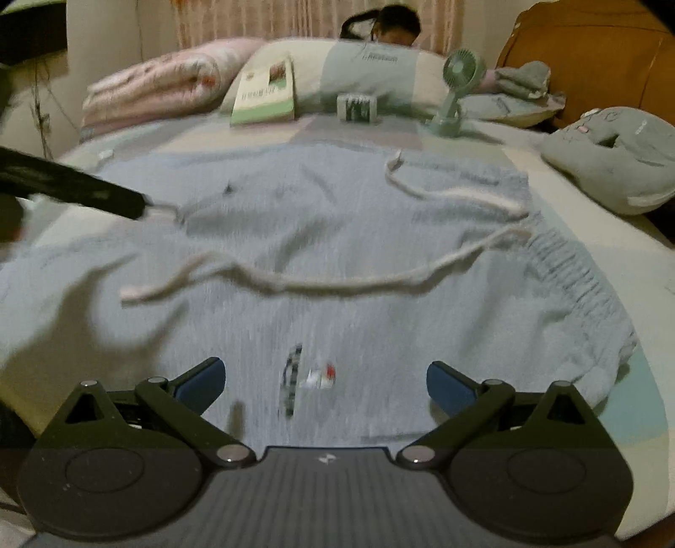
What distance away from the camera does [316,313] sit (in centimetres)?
21.1

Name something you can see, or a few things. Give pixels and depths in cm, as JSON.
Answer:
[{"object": "small printed logo", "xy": [310, 377], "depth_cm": 17.7}, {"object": "pink quilt", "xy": [160, 92], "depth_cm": 88.3}, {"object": "sweatpants", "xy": [379, 235], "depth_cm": 26.4}, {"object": "elastic waistband", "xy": [578, 278], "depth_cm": 18.9}, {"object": "drawstring", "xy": [295, 284], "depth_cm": 23.0}]

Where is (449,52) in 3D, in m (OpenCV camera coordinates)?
(0.901, -1.777, 1.723)

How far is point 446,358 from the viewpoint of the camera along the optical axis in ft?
0.596

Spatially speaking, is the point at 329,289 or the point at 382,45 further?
the point at 382,45

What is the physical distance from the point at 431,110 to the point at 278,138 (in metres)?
0.372

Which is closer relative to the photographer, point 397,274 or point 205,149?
point 397,274

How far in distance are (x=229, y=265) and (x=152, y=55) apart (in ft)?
9.767

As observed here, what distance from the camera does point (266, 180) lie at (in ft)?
1.250

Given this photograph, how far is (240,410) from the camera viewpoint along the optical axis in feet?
0.537

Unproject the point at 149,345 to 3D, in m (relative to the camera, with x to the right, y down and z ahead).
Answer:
(-0.126, 0.038, 0.194)

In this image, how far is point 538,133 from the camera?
28.12 inches

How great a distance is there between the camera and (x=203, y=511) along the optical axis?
0.129 ft

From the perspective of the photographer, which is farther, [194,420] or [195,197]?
[195,197]

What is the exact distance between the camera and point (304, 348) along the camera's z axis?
7.50 inches

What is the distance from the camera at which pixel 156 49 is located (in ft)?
6.070

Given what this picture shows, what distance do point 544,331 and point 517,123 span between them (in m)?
0.886

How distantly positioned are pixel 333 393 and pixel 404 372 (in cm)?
4.4
